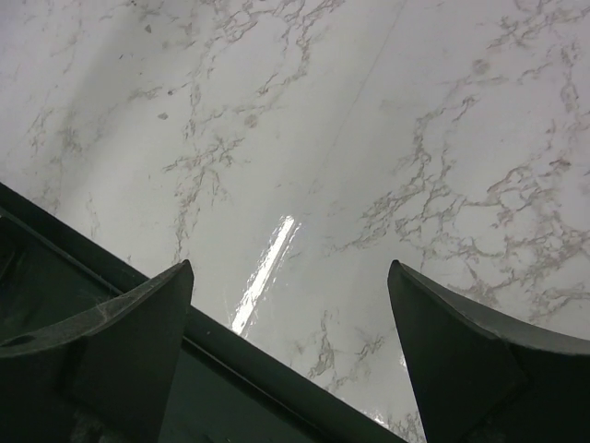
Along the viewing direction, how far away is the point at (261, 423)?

Approx. 27.8 centimetres.

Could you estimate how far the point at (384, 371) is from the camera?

Approx. 26.4 centimetres.

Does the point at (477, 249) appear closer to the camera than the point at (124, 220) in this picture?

Yep.

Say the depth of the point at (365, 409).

Approx. 26.3 centimetres.

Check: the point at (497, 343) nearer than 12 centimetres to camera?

Yep.

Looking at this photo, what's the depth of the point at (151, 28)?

Approx. 37.4 centimetres.

